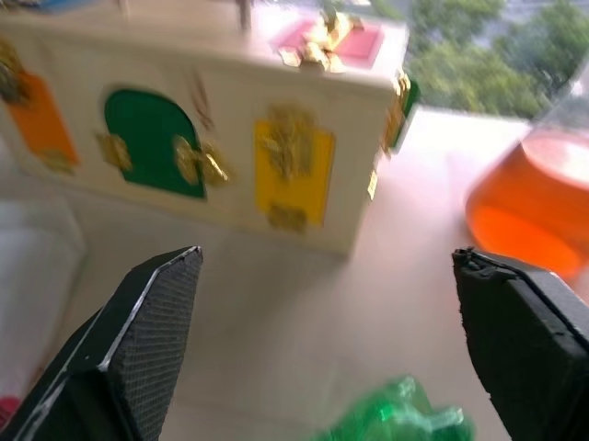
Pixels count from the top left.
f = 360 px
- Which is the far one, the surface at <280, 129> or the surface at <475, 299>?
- Farther: the surface at <280, 129>
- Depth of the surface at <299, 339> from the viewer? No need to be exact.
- 19 cm.
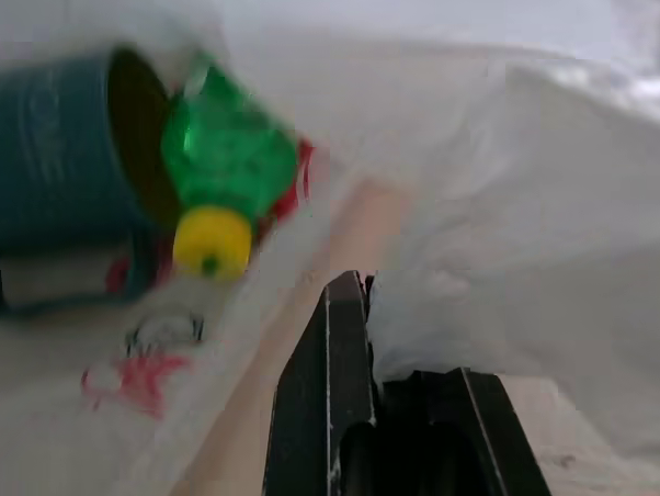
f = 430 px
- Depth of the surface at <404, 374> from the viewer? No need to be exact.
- 6 cm.
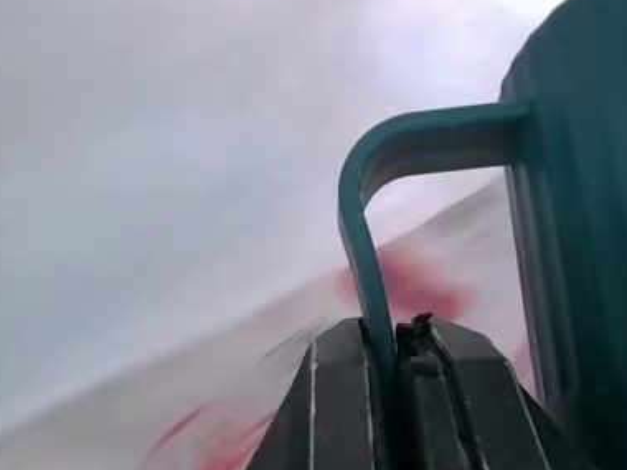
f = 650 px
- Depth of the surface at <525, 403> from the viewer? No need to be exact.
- 7 cm.
